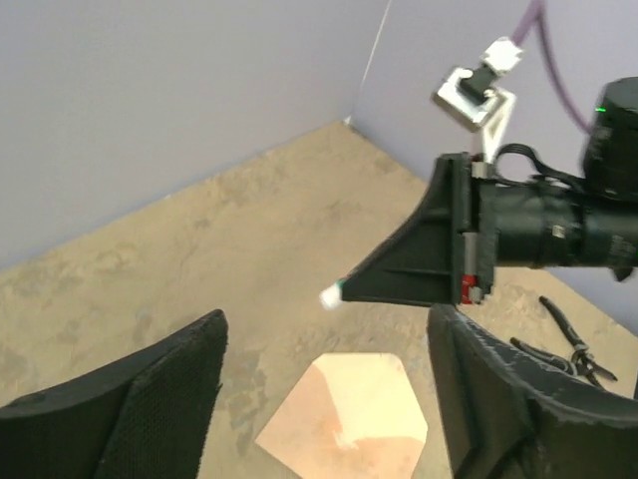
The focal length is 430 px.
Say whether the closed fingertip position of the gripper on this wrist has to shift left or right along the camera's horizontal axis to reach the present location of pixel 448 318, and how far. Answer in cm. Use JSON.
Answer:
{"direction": "right", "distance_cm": 3.6}

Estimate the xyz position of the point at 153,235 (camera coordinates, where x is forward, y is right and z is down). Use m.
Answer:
(0.592, -0.220, -0.006)

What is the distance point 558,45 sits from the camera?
606mm

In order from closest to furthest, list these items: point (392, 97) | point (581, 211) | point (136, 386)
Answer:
point (136, 386), point (581, 211), point (392, 97)

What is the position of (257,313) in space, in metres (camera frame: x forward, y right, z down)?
(0.548, -0.076, 0.094)

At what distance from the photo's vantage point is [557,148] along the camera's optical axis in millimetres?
666

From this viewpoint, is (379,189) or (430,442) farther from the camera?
(379,189)

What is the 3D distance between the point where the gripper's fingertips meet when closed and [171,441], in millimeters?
64

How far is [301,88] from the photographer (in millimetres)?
735

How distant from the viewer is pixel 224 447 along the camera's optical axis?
0.437 m

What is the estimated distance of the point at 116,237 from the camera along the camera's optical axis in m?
0.576

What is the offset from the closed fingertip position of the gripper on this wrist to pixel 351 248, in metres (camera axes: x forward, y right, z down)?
(0.515, 0.046, -0.011)

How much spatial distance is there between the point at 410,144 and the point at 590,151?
2.073 ft

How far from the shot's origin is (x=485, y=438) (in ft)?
0.305

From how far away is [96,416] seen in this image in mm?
74

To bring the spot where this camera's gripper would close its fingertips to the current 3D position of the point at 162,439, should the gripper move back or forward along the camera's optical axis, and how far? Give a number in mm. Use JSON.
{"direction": "back", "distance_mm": 50}

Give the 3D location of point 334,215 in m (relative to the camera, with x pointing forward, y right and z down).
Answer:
(0.705, 0.027, -0.040)

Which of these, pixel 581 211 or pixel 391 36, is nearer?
pixel 581 211

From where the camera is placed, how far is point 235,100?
0.636m

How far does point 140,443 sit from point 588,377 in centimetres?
68.8

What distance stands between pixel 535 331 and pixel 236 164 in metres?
0.552

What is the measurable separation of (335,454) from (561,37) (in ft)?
2.111

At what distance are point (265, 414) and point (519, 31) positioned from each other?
0.650m

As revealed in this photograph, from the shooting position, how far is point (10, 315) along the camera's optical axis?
47.8 cm

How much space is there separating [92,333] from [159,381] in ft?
1.472

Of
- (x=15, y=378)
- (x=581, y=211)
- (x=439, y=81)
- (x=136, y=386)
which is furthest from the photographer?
(x=439, y=81)

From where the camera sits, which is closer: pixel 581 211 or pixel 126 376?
pixel 126 376
